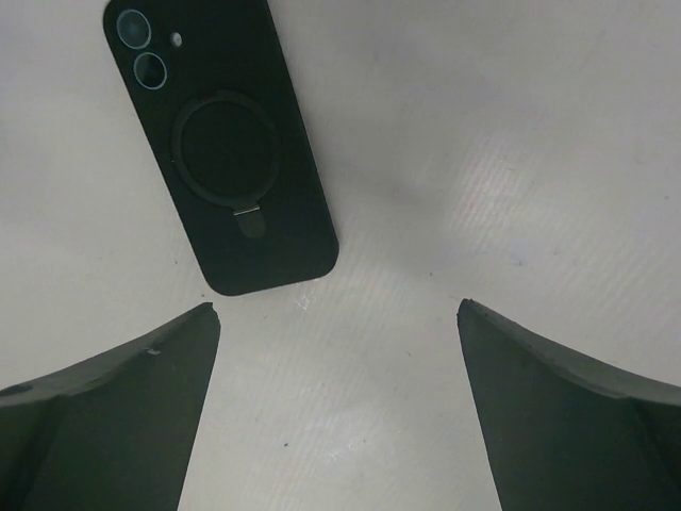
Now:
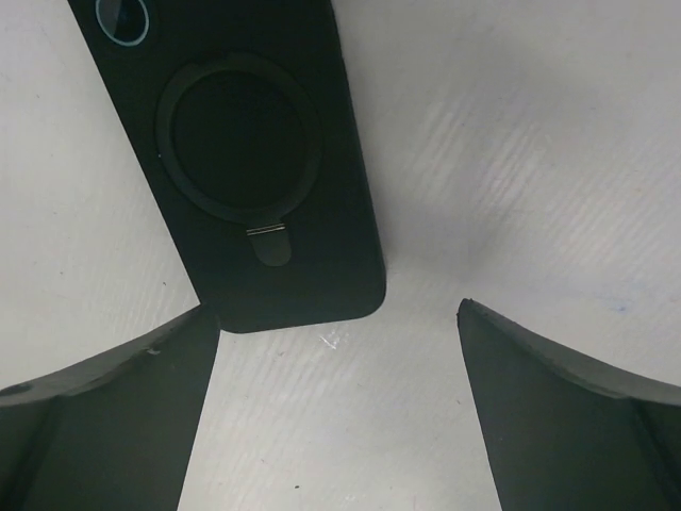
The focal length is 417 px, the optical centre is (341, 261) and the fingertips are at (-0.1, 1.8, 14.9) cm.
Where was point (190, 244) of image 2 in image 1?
[195, 225]
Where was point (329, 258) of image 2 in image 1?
[293, 229]
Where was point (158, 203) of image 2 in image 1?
[171, 196]
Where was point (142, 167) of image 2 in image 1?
[160, 169]
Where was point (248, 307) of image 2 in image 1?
[236, 274]
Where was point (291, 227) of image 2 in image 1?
[264, 207]
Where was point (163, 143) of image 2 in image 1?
[175, 152]
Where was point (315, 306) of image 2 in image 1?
[286, 269]
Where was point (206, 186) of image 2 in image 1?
[205, 181]
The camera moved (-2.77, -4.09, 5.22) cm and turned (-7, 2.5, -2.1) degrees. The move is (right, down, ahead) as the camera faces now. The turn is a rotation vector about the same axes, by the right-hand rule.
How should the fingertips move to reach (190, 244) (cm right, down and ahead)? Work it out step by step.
Same point in image 1: (195, 225)
Lens distortion: small
Without the rotation = (195, 225) rotated by (7, -2.5, 2.1) degrees = (174, 166)
Parallax in y = 166 - 244 = -78 px
Pixels from centre = 166 - 261 = -95 px
Depth = (focal length * move down - pixels from centre * move ahead) / parallax = (417 * (-4.09) - (-95) * 5.22) / (-78) = (-1705.53 - (-495.9)) / (-78) = -1209.63 / (-78) = 15.5 cm
Right of the camera = (x - centre x) * depth / focal length = (190 - 341) * 15.5 / 417 = -5.6 cm
Down from the camera = (y - centre y) * depth / focal length = (244 - 261) * 15.5 / 417 = -0.6 cm
From the fingertips = (right, down, depth) - fingertips = (-5.6, -0.6, 15.5) - (-0.1, 1.8, 14.9) = (-5.5, -2.4, 0.6) cm
If I closed now, would that point be between the fingertips? no
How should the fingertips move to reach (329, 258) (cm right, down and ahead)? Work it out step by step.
Same point in image 1: (293, 229)
Lens distortion: small
Without the rotation = (293, 229) rotated by (7, -2.5, 2.1) degrees = (276, 175)
Parallax in y = 175 - 258 = -83 px
Pixels from centre = 175 - 261 = -86 px
Depth = (focal length * move down - pixels from centre * move ahead) / parallax = (417 * (-4.09) - (-86) * 5.22) / (-83) = (-1705.53 - (-448.92)) / (-83) = -1256.61 / (-83) = 15.1 cm
Right of the camera = (x - centre x) * depth / focal length = (329 - 341) * 15.1 / 417 = -0.4 cm
Down from the camera = (y - centre y) * depth / focal length = (258 - 261) * 15.1 / 417 = -0.1 cm
From the fingertips = (right, down, depth) - fingertips = (-0.4, -0.1, 15.1) - (-0.1, 1.8, 14.9) = (-0.3, -1.9, 0.2) cm
If I closed now, would that point be between the fingertips? no
